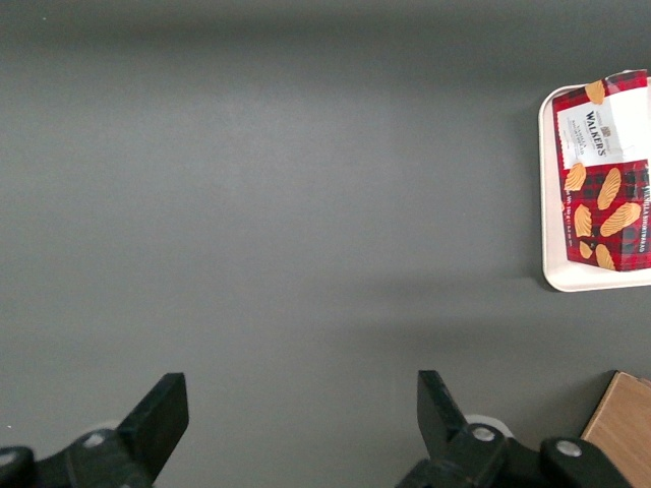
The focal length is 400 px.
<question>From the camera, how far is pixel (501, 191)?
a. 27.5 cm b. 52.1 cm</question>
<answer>b</answer>
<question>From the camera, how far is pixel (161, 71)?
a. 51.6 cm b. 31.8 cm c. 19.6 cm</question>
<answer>a</answer>
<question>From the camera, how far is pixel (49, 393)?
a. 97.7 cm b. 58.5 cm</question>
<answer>b</answer>
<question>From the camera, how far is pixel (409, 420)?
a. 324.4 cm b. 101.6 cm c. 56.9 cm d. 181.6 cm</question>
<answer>c</answer>
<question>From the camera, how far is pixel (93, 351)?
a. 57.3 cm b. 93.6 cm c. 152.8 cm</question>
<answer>a</answer>
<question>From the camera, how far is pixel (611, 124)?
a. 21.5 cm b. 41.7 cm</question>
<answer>b</answer>
